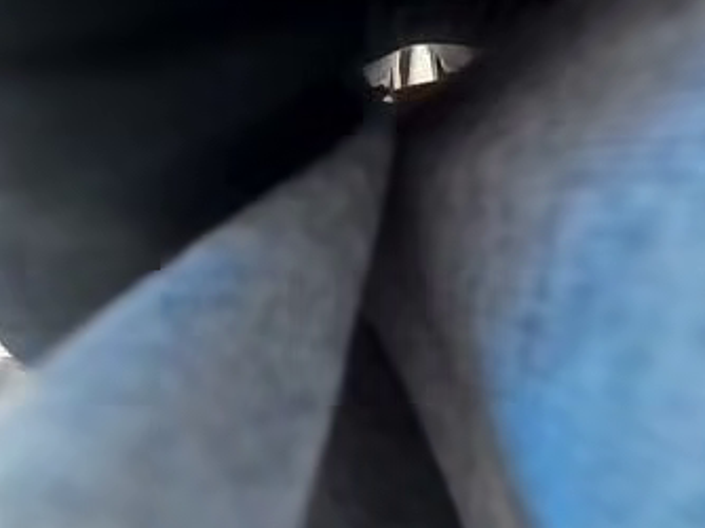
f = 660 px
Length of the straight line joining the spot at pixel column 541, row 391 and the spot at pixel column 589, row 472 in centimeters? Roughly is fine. ~1 centimeter.
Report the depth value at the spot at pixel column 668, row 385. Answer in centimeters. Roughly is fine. ~6 centimeters.
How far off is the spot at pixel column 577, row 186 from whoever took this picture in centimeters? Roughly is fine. ~7 centimeters.
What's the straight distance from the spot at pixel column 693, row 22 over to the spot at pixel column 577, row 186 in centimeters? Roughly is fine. ~2 centimeters.
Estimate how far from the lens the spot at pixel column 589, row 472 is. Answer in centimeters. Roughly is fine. ~6 centimeters.
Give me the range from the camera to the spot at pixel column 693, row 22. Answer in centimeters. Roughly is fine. ~6 centimeters.
